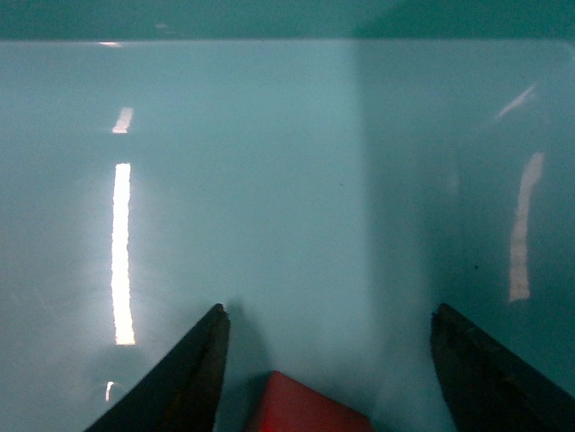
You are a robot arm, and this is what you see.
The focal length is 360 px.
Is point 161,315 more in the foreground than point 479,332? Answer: no
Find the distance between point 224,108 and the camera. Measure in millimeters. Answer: 109 mm
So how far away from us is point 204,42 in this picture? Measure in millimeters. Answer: 110 mm
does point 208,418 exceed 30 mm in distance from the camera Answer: yes
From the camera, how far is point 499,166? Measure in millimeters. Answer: 110 mm
